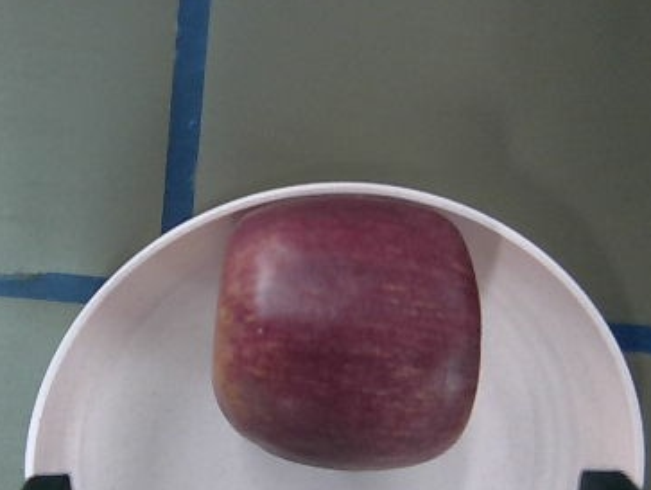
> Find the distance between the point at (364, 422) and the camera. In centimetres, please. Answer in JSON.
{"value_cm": 19.1}
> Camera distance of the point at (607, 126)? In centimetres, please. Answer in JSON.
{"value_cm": 26.2}
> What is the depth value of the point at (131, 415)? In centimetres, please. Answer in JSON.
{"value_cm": 25.2}
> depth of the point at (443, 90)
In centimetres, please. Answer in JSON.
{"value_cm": 25.6}
